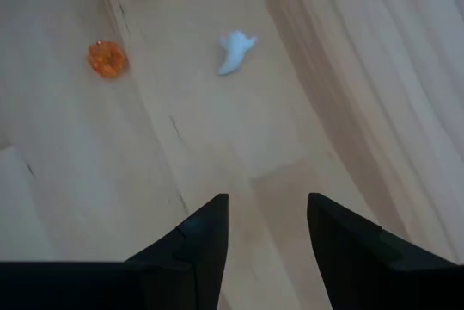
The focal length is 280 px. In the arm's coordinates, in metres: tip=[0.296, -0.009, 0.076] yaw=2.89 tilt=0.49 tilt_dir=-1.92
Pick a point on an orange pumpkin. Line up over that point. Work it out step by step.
Orange pumpkin: at (106, 58)
Going straight down, the gripper lands at: (249, 199)
Gap right in the picture ≈ -0.100 m
Gap up in the picture ≈ 0.096 m
Picture right, in the arm's axes = (cos(yaw), sin(yaw)) = (cos(2.89), sin(2.89)) = (-0.969, 0.249)
Picture up, in the arm's axes = (-sin(yaw), cos(yaw)) = (-0.249, -0.969)
Move = gap right × picture right + gap up × picture up = -0.100 × (-0.969, 0.249) + 0.096 × (-0.249, -0.969) = (0.073, -0.118) m
Target = tip + move = (0.296, -0.009) + (0.073, -0.118) = (0.369, -0.127) m
Length of the move = √(0.073² + (-0.118)²) = 0.139 m
Lined up already (within 0.02 m)? 0.139 ≥ 0.02, so no
